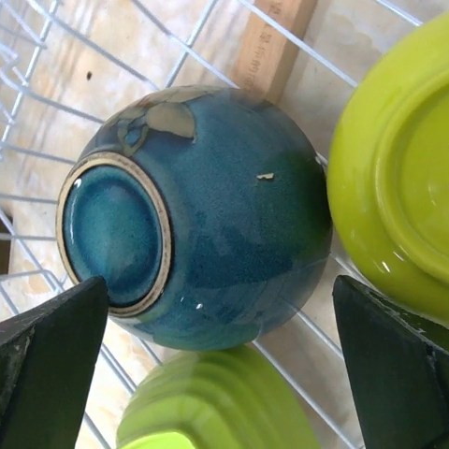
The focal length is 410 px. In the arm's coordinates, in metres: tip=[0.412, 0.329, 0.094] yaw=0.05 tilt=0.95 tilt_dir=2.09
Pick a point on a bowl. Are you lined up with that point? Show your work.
Bowl: at (194, 212)
Going straight down, the gripper lands at: (220, 283)
Error right in the picture ≈ 0.001 m
Error up in the picture ≈ 0.026 m
Picture right, in the arm's axes = (cos(yaw), sin(yaw)) = (cos(0.05), sin(0.05)) = (0.999, 0.050)
Picture up, in the arm's axes = (-sin(yaw), cos(yaw)) = (-0.050, 0.999)
Move = error right * picture right + error up * picture up = 0.001 * (0.999, 0.050) + 0.026 * (-0.050, 0.999) = (0.000, 0.026) m
New position = tip + move = (0.412, 0.329) + (0.000, 0.026) = (0.412, 0.355) m
Length of the move = sqrt(0.000^2 + 0.026^2) = 0.026 m
Lined up (within 0.02 m)? 0.026 >= 0.02, so no
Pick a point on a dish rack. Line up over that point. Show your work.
Dish rack: at (28, 75)
Going straight down, the gripper lands at: (220, 283)
Error right in the picture ≈ -0.221 m
Error up in the picture ≈ 0.127 m
Picture right, in the arm's axes = (cos(yaw), sin(yaw)) = (cos(0.05), sin(0.05)) = (0.999, 0.050)
Picture up, in the arm's axes = (-sin(yaw), cos(yaw)) = (-0.050, 0.999)
Move = error right * picture right + error up * picture up = -0.221 * (0.999, 0.050) + 0.127 * (-0.050, 0.999) = (-0.227, 0.116) m
New position = tip + move = (0.412, 0.329) + (-0.227, 0.116) = (0.185, 0.445) m
Length of the move = sqrt((-0.227)^2 + 0.116^2) = 0.255 m
Lined up before moving (within 0.02 m)? 0.255 >= 0.02, so no
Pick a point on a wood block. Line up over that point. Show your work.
Wood block: at (267, 50)
Going straight down, the gripper lands at: (220, 283)
Error right in the picture ≈ -0.008 m (as if seen from straight overhead; perspective puts the point's pixel right of the landing spot)
Error up in the picture ≈ 0.102 m
Picture right, in the arm's axes = (cos(yaw), sin(yaw)) = (cos(0.05), sin(0.05)) = (0.999, 0.050)
Picture up, in the arm's axes = (-sin(yaw), cos(yaw)) = (-0.050, 0.999)
Move = error right * picture right + error up * picture up = -0.008 * (0.999, 0.050) + 0.102 * (-0.050, 0.999) = (-0.013, 0.101) m
New position = tip + move = (0.412, 0.329) + (-0.013, 0.101) = (0.399, 0.430) m
Length of the move = sqrt((-0.013)^2 + 0.101^2) = 0.102 m
Lined up before moving (within 0.02 m)? 0.102 >= 0.02, so no
